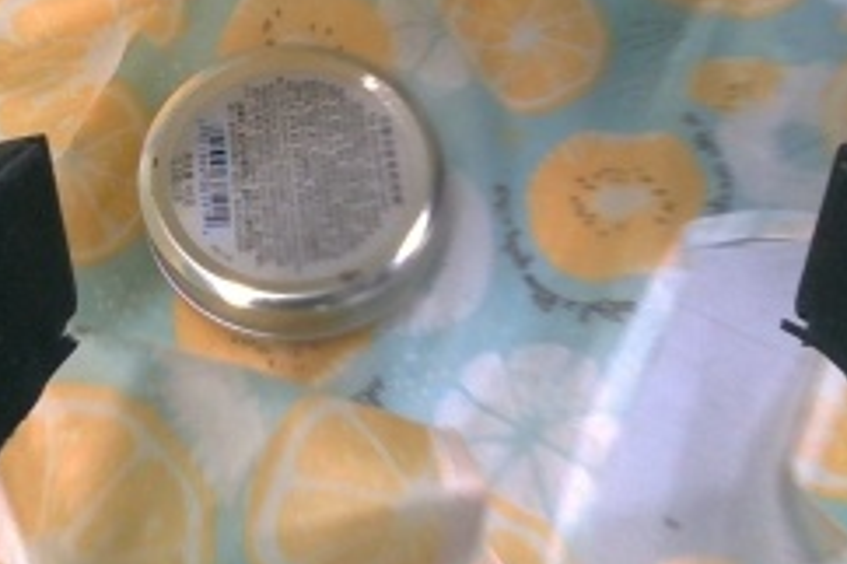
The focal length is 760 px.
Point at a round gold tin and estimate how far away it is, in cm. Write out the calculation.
Position in the image: (292, 190)
Opposite edges: (151, 233), (437, 152)
Apparent size = √((437 - 151)² + (233 - 152)²) = 297 px
True size ≈ 6.8 cm
Distance = focal length × true size / apparent size = 760 × 6.8 / 297 = 17.4 cm
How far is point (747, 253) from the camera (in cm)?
19.4
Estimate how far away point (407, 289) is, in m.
0.18
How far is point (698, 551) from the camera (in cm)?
16.3
